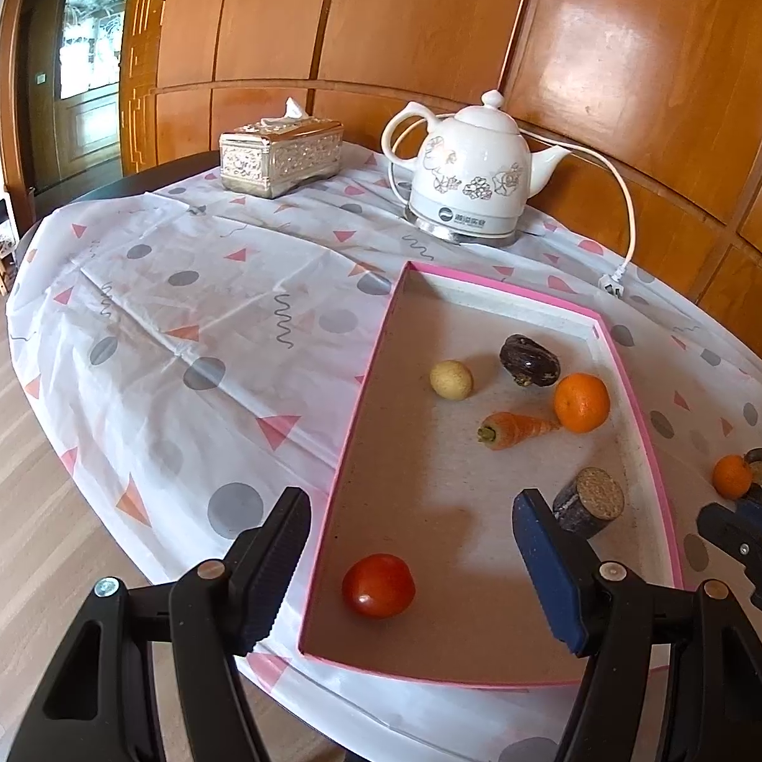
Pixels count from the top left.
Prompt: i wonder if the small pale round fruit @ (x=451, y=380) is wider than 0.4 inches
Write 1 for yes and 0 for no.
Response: 1

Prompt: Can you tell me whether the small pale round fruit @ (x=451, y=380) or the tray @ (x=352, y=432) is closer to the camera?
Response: The tray.

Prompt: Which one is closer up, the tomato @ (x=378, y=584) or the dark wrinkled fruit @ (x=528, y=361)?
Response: The tomato.

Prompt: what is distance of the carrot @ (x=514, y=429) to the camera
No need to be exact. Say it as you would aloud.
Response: Eight inches.

